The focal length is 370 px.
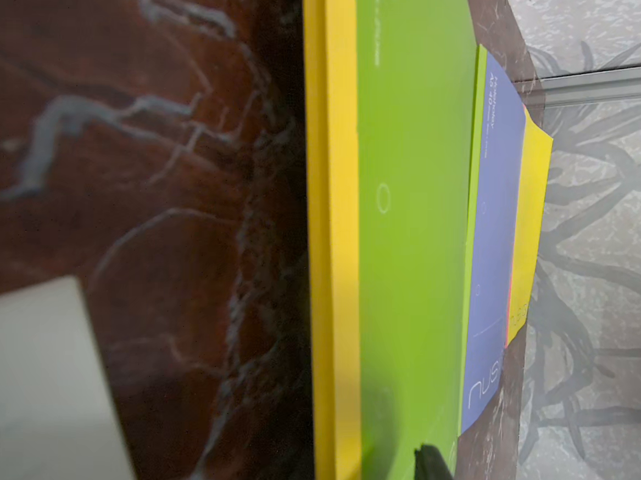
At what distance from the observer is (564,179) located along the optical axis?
52.9 cm

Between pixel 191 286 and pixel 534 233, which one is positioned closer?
pixel 191 286

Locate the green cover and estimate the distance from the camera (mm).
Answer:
(412,185), 113 mm

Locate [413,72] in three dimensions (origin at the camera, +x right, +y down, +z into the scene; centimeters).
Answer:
(2.8, -4.6, 10.7)

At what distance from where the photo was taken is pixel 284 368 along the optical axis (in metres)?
0.10

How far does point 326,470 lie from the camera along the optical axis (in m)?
0.07

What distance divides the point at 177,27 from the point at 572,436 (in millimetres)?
725

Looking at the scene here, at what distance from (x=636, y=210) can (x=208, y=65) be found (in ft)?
2.04

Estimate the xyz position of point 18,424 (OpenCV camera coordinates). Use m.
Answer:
(-0.038, 0.023, 0.053)

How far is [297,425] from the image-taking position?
0.10 metres

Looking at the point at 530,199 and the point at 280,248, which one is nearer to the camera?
the point at 280,248

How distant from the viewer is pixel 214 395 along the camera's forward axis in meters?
0.08

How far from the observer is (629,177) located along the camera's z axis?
1.566 feet

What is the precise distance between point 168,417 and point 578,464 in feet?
2.36

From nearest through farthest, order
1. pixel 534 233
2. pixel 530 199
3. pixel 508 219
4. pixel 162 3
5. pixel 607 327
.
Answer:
pixel 162 3
pixel 508 219
pixel 530 199
pixel 534 233
pixel 607 327

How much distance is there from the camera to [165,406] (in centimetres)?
7.1

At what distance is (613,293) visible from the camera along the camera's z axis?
0.50 m

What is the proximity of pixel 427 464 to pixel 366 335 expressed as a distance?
3.1 cm
